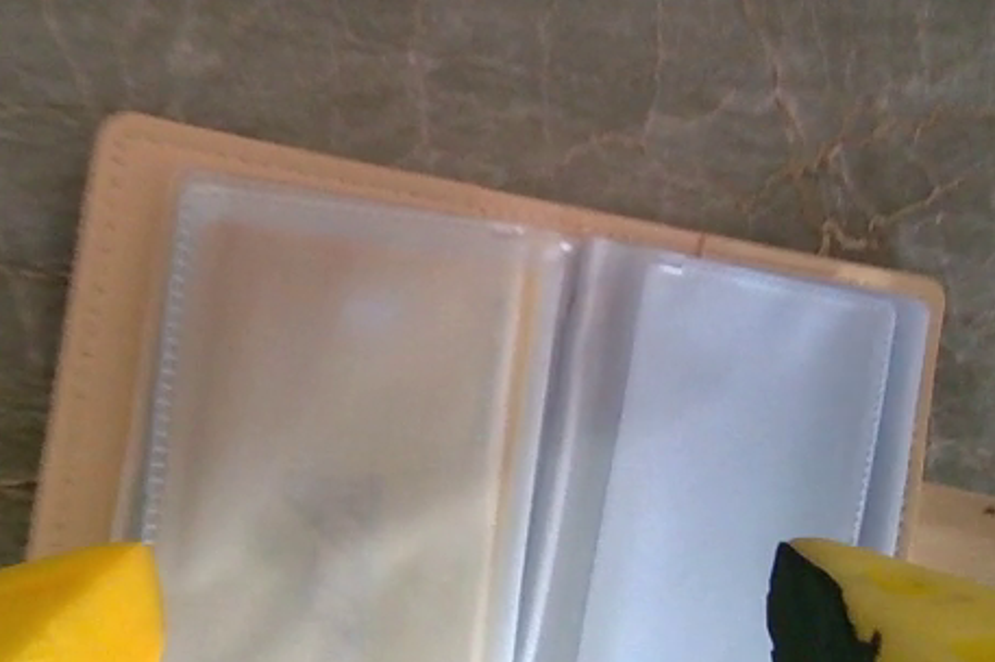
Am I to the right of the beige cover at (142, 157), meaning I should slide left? yes
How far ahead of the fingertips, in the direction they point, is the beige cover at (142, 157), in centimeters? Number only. 4.9
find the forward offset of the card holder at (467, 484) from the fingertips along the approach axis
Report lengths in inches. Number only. 1.5
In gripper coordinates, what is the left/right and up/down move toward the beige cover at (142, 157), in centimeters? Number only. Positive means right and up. -4.6, 3.3
